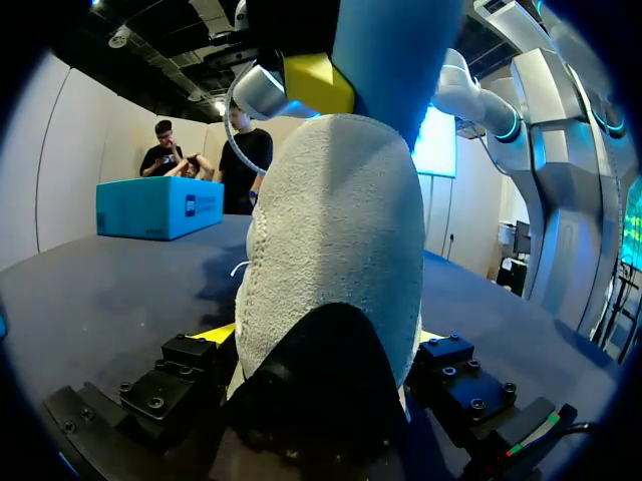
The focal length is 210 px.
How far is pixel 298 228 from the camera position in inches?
2.57

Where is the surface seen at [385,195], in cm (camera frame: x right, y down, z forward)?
(2.1, -1.6, 6.4)

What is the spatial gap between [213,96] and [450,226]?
224.45 inches

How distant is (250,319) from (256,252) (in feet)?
0.09

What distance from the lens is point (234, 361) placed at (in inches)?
3.67

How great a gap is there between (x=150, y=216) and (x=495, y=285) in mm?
711

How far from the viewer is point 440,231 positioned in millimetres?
2202

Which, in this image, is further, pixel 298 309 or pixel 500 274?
pixel 500 274

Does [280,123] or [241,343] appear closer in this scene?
[241,343]

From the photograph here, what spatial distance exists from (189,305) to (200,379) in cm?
13.2

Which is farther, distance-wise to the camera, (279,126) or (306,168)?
(279,126)

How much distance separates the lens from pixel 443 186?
82.78 inches

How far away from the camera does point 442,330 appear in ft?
0.53

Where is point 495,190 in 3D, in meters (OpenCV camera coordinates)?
(2.285, -0.712, 1.985)

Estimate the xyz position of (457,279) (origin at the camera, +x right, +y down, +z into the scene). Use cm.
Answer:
(24.3, 5.9, 31.1)

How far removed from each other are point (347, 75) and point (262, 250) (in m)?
0.08

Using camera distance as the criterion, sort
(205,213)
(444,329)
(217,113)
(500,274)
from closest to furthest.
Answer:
1. (444,329)
2. (205,213)
3. (500,274)
4. (217,113)

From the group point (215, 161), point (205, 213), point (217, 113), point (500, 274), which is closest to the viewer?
point (205, 213)

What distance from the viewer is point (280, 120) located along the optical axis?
7.126 ft

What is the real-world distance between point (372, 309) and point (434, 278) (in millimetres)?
308

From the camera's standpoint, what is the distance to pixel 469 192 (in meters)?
2.06

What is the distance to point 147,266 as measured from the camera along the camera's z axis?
0.23 meters

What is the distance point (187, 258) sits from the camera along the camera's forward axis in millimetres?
292
